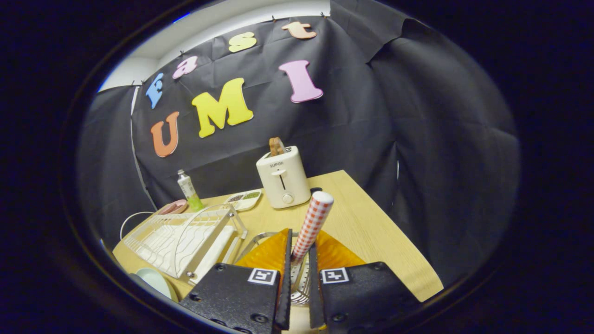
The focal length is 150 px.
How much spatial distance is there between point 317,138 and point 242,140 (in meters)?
0.372

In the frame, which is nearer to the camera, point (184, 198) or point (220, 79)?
point (220, 79)

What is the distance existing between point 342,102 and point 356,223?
2.148ft

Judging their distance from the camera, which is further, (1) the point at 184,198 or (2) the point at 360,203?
(1) the point at 184,198

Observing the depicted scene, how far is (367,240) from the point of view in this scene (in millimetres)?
206

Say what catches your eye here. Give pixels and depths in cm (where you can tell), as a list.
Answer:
- pale green plate (155, 280)
- wire basket (258, 239)
- pink dish (173, 206)
- small divided tray (245, 200): 51.8 cm
- tube (190, 189): 48.1 cm
- wooden table (371, 232): 22.5 cm

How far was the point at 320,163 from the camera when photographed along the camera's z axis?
73.4cm

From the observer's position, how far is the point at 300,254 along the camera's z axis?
0.324ft

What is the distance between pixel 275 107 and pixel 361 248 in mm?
714

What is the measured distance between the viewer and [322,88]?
0.641m

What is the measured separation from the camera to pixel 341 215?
0.308m

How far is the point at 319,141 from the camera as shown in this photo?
709 millimetres

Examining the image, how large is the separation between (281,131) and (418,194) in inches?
30.10

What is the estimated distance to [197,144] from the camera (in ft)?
2.224

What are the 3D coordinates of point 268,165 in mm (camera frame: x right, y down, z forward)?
(-82, -14, 374)

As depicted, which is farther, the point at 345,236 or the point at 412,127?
the point at 412,127

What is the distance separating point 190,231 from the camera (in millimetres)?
318

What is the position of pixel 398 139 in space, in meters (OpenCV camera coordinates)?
(0.511, -0.187, 0.650)
